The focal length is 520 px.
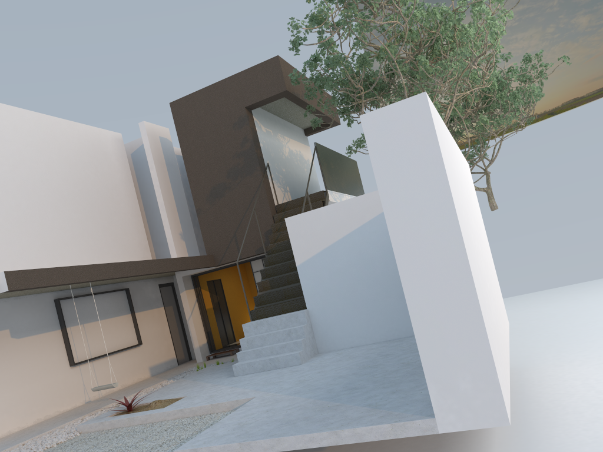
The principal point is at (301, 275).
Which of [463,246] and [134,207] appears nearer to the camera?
[463,246]

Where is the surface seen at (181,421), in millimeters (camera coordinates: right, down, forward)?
(-1461, 1780, 6337)

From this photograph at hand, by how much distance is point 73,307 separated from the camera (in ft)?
32.9

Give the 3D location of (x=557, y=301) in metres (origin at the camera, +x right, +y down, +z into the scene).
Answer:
(6.20, 0.63, 12.57)

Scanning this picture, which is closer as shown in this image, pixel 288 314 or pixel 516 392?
pixel 516 392

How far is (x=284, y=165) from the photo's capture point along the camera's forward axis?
39.8 ft

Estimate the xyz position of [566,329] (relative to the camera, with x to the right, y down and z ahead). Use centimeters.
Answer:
(465, 96, 914)

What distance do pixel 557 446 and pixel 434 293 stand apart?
2.08 meters

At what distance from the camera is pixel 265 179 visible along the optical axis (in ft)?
35.9

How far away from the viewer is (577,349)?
7.63 metres

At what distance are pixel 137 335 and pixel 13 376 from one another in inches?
121

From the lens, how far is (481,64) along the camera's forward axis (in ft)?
34.0

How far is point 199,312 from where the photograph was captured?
12444 mm

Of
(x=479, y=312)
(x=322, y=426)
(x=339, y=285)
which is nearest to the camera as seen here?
(x=479, y=312)

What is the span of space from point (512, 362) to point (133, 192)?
30.3 ft

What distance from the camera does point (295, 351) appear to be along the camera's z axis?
7864 mm

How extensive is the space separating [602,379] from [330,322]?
3.78m

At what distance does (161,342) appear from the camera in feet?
39.9

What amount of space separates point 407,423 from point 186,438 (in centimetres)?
260

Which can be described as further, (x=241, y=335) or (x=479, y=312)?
(x=241, y=335)

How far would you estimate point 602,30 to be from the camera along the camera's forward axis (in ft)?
55.8

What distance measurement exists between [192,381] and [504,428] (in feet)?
17.1

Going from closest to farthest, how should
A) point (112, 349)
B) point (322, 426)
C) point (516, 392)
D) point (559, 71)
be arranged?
point (322, 426)
point (516, 392)
point (112, 349)
point (559, 71)
